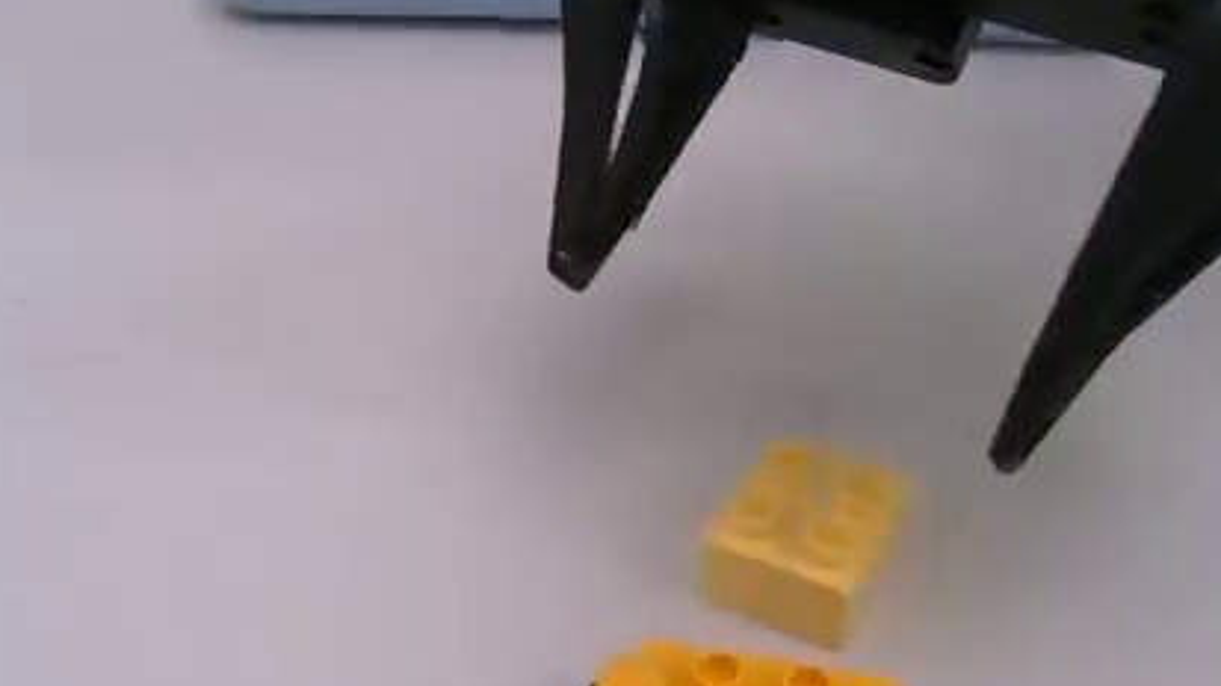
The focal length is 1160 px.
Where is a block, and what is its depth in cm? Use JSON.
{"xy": [805, 539], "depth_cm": 23.7}
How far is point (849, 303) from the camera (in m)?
0.32
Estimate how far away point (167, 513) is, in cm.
27.1
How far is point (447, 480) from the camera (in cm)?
27.7
